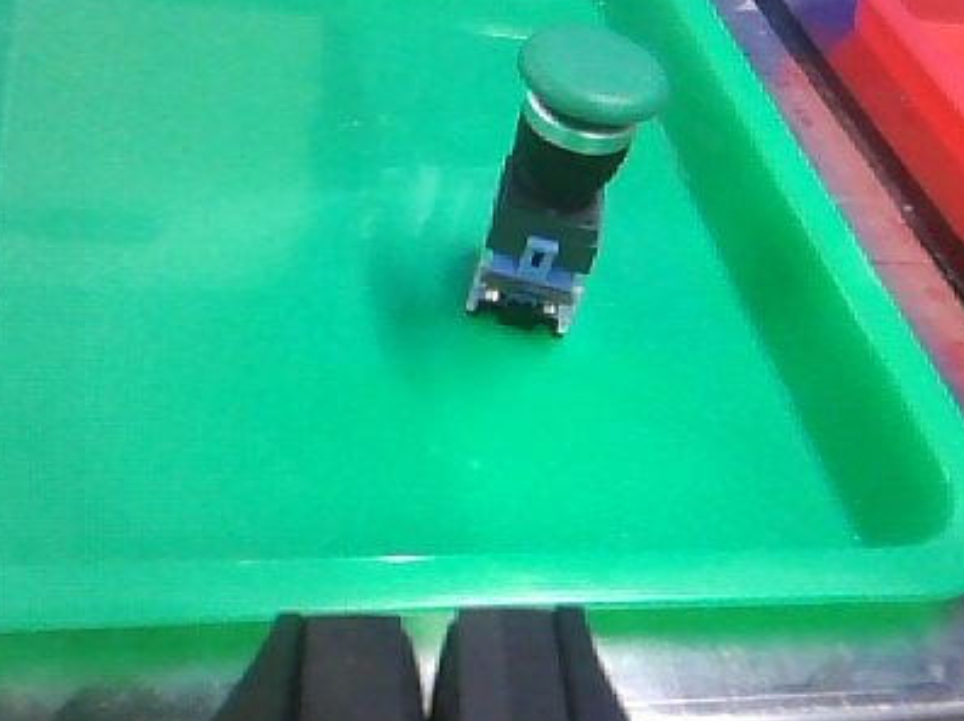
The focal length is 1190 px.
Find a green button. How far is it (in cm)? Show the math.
Location: (591, 76)
Opposite edges: (521, 67), (665, 85)
Size in the image = √((665 − 521)² + (85 − 67)²) = 145 px
Physical size ≈ 3.6 cm
Depth = focal length × physical size ÷ size in the image = 1190 × 3.6 ÷ 145 = 29.5 cm
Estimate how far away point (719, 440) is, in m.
0.322
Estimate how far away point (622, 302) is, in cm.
35.4
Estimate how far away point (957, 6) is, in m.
0.524
